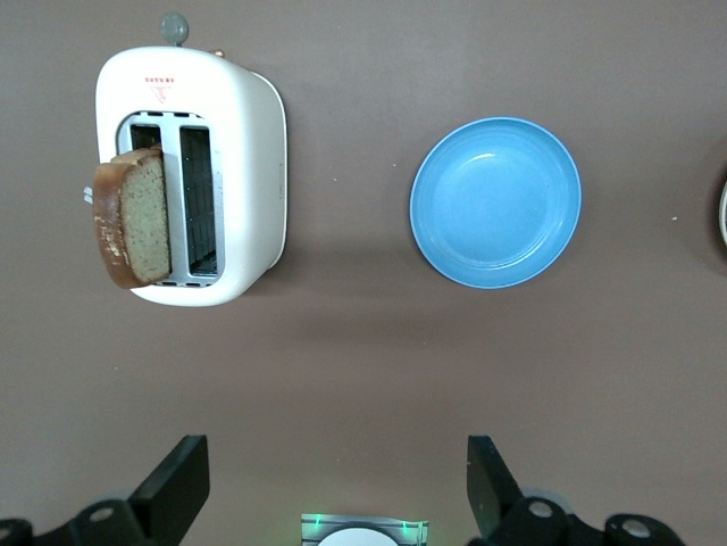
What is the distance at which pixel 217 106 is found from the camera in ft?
1.169

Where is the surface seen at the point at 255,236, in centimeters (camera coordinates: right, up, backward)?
(-10.3, 3.8, -40.5)

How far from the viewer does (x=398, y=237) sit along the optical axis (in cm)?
54.6

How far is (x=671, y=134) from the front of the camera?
0.505 metres

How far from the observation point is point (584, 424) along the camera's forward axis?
2.018ft

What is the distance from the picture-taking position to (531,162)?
51.1 cm

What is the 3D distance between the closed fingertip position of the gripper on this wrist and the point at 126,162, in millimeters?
281

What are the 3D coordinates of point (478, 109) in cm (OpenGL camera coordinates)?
(12.8, 19.2, -50.2)

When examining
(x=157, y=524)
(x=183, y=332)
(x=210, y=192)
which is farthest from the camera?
(x=183, y=332)

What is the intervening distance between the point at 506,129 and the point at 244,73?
286mm

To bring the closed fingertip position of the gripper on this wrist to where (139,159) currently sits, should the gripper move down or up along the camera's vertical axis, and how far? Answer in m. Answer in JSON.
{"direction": "up", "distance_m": 0.154}

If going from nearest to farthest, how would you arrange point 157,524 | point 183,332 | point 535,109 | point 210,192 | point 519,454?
point 157,524 → point 210,192 → point 535,109 → point 183,332 → point 519,454

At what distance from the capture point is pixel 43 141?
0.523 meters

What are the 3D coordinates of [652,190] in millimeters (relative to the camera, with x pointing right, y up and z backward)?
(342, 105, -523)

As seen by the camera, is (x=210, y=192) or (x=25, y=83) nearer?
(x=210, y=192)

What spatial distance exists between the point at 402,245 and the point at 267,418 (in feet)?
1.024

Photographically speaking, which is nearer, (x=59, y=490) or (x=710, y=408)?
(x=710, y=408)

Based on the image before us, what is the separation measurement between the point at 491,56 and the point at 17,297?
66.9cm

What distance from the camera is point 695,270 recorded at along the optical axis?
1.803 ft

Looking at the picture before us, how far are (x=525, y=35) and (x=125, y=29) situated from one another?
444 mm

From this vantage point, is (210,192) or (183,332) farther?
(183,332)

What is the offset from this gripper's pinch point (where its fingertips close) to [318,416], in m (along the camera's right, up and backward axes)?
(-0.058, -0.134, -0.457)

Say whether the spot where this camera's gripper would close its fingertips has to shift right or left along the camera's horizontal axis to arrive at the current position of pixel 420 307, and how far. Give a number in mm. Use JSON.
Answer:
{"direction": "right", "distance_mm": 80}

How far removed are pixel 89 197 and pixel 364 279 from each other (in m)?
0.346

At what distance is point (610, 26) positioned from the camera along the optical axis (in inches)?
18.72

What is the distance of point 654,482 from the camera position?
0.640 metres

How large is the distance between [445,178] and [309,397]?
13.60 inches
